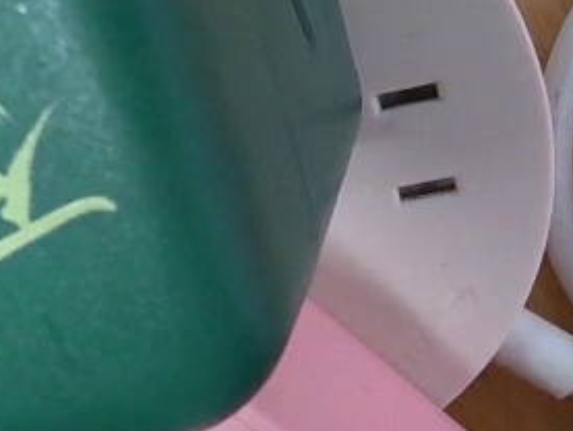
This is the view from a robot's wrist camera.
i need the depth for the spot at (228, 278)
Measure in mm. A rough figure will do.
45 mm.
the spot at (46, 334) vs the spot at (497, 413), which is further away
The spot at (497, 413).
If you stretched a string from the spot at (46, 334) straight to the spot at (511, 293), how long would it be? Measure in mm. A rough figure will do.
81 mm.
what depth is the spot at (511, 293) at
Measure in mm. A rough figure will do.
113 mm.
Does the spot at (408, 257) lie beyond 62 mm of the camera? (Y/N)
Y.
